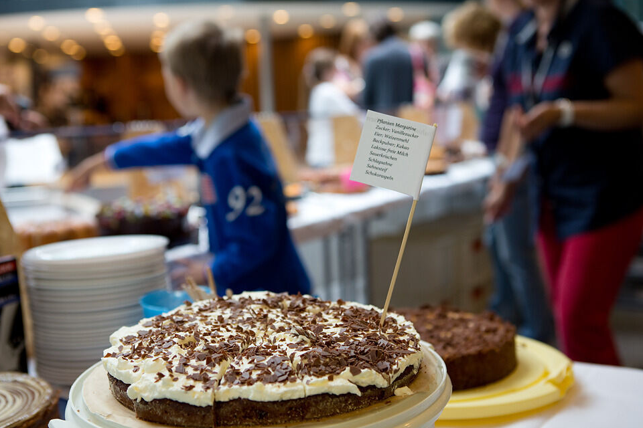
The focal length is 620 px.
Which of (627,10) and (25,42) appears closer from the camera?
(627,10)

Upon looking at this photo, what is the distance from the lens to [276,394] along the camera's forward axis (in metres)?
0.79

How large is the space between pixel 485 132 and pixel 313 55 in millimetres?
3506

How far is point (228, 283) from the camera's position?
73.8 inches

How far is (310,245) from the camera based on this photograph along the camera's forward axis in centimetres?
435

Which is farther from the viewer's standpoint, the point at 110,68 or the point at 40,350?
the point at 110,68

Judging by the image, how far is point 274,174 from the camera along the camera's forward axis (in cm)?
207

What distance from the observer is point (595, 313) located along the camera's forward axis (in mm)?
2187

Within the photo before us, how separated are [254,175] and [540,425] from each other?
1162mm

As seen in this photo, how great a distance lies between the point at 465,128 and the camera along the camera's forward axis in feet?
18.6

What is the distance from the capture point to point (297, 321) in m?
1.04

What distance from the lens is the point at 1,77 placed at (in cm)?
1437

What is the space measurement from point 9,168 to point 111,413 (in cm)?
237

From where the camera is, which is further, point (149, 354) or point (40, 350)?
point (40, 350)

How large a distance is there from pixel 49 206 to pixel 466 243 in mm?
2735

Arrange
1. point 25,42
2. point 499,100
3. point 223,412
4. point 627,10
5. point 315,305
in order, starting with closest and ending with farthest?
point 223,412
point 315,305
point 499,100
point 627,10
point 25,42

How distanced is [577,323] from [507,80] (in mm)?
1128

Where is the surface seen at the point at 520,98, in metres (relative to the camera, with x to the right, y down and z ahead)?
(0.80, -0.46, 2.51)

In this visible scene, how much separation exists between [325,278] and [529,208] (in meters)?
1.41

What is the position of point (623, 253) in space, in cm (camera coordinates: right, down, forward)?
(106, 14, 218)

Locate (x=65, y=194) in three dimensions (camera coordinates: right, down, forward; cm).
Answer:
(-109, -8, 266)

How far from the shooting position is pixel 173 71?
2.05 m

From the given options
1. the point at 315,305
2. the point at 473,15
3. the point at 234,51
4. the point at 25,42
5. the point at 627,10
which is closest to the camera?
the point at 315,305
